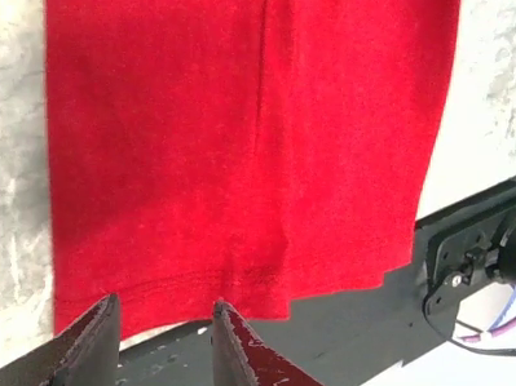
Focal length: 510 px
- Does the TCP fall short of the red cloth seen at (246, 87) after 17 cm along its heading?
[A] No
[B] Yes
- A
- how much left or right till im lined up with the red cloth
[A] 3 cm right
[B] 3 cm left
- A
